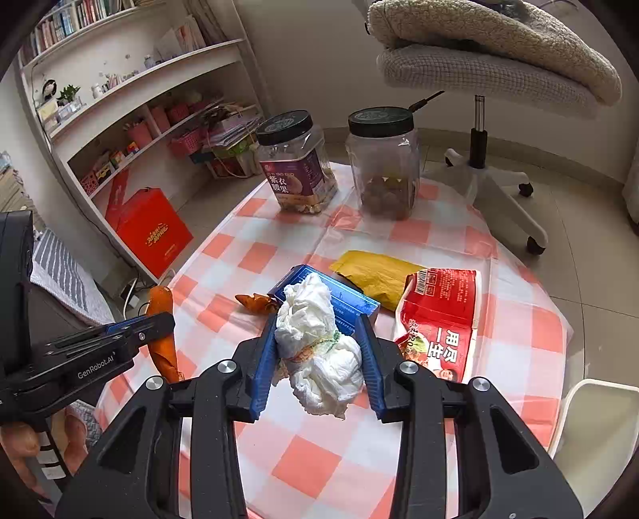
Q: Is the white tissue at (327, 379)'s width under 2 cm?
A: no
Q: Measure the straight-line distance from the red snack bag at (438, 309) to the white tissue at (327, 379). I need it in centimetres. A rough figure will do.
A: 17 cm
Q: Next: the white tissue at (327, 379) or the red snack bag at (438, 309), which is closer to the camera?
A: the white tissue
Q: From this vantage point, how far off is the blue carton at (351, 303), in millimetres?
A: 255 mm
